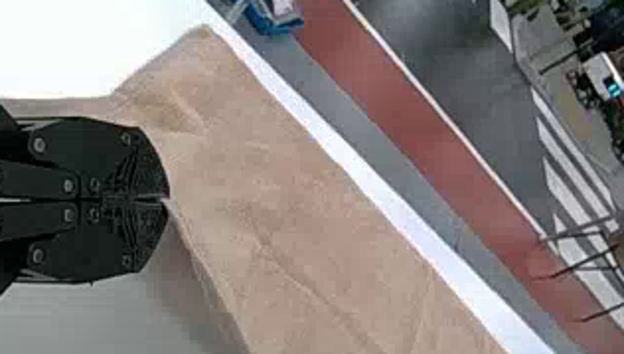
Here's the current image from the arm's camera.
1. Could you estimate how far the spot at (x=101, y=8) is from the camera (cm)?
The camera is 37.5 centimeters from the spot at (x=101, y=8).
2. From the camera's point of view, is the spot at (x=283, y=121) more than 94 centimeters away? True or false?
false
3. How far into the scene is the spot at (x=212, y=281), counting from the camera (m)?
I'd estimate 0.318 meters.
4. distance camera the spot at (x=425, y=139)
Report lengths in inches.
109.2 inches from the camera.
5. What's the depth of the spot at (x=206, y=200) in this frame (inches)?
I'd estimate 13.9 inches.
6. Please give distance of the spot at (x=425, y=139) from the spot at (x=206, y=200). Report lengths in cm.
Around 256.7 centimeters, point to point.
